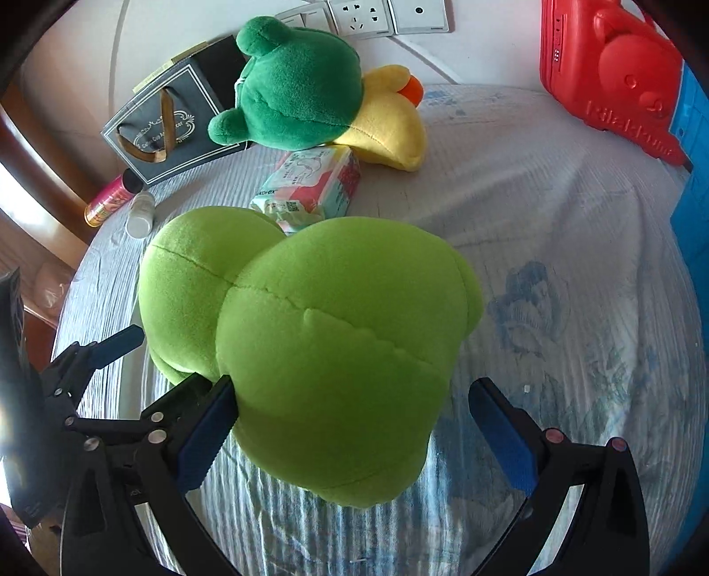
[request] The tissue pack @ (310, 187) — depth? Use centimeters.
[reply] Roughly 19.3 cm.
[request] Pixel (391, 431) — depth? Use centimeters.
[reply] Roughly 8.7 cm.
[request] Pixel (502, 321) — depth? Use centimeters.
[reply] Roughly 16.3 cm.
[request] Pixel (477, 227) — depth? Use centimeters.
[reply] Roughly 19.6 cm.
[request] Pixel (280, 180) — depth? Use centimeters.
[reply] Roughly 20.5 cm.
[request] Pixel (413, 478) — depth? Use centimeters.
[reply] Roughly 9.8 cm.
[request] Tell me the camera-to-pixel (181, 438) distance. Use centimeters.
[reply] Roughly 6.3 cm.
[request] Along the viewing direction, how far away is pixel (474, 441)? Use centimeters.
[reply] Roughly 13.7 cm.
